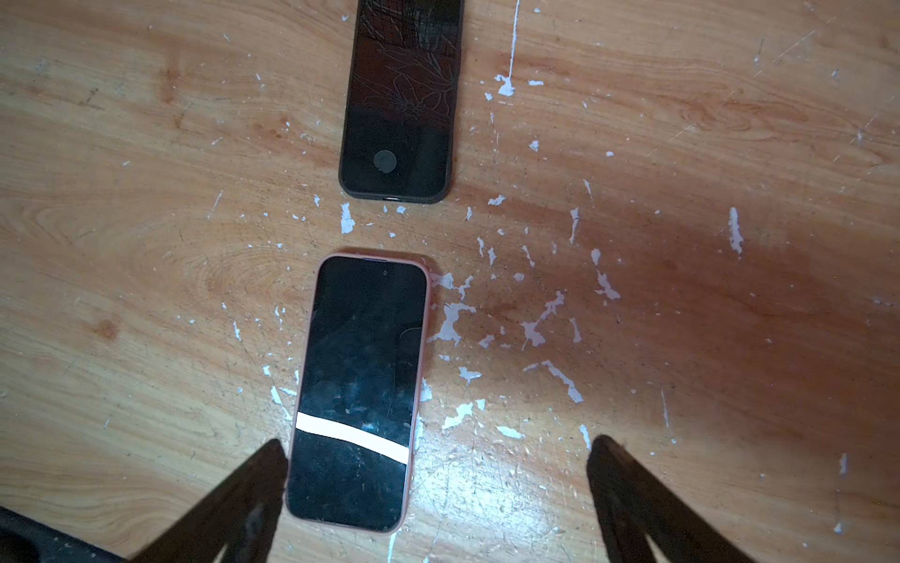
- Is the phone @ 357,393's width bigger than 16 cm? Format: JSON
- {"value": false}
- How far does the camera sit from the phone @ 357,393 (cm)? Format: JSON
- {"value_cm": 19.5}
